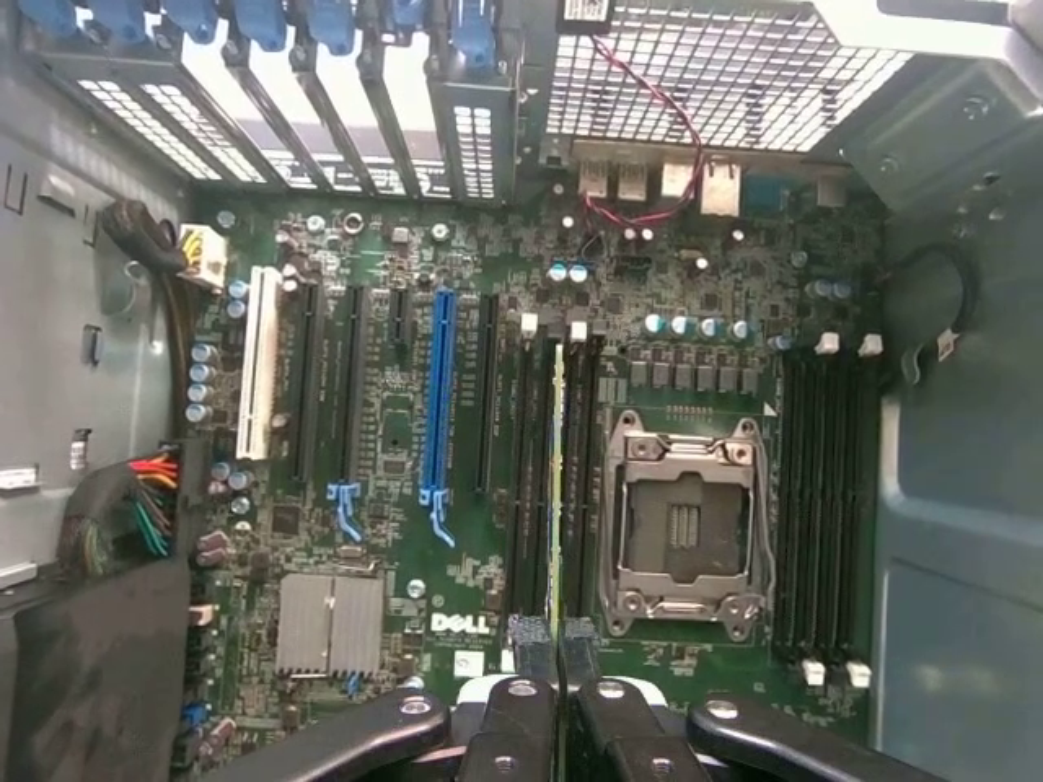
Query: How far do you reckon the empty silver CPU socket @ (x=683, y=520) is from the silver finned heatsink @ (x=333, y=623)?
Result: About 16.5 cm.
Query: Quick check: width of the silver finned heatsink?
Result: About 4.5 cm.
